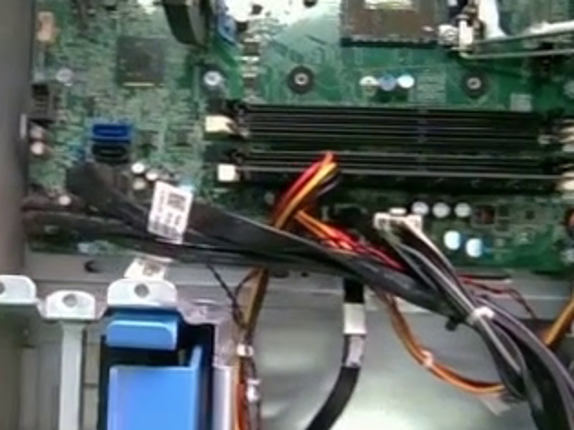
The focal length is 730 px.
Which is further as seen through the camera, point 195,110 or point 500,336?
point 195,110

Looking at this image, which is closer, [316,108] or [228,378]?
[228,378]

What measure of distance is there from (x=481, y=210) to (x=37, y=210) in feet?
0.60

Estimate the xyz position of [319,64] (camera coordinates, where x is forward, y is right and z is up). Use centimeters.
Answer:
(32.6, 1.4, 6.5)

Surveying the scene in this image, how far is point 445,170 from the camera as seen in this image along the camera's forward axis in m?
0.31

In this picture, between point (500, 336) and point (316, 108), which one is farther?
point (316, 108)

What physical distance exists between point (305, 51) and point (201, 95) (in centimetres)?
4.9

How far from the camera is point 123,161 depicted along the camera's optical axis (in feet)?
1.03

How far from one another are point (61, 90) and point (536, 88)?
20.7 cm

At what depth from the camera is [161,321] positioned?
17.4cm

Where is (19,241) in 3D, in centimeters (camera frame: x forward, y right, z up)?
(31.0, -11.8, -1.1)

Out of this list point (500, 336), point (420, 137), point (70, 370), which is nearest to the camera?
point (70, 370)

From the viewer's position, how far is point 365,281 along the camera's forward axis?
260 mm

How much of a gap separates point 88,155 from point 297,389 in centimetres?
14.1

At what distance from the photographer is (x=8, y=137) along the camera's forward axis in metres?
0.29

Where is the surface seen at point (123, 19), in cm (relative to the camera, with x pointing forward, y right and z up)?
(32.4, -7.3, 8.7)

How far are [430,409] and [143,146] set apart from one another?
0.17 meters

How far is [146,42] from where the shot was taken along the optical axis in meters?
0.32

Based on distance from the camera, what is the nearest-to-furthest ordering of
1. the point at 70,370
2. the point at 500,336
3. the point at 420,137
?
the point at 70,370
the point at 500,336
the point at 420,137

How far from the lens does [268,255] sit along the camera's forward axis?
9.88 inches

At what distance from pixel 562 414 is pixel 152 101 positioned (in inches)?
8.09

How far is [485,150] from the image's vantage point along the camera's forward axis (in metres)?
0.32

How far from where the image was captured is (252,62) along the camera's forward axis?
0.33 meters
